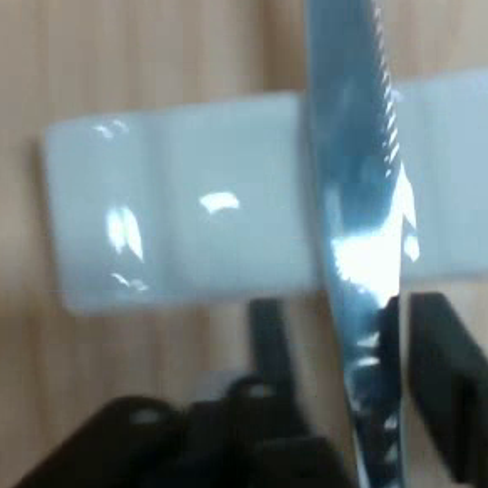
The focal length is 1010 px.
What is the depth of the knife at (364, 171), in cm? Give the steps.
Physical size ~ 1.8 cm
Opposite edges: (308, 177), (402, 167)
Apparent size = sqrt((402 - 308)**2 + (177 - 167)**2) = 95 px
Depth = focal length * physical size / apparent size = 1010 * 1.8 / 95 = 19.1 cm
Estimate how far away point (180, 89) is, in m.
0.24
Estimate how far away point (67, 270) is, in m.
0.22
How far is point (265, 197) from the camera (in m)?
0.21
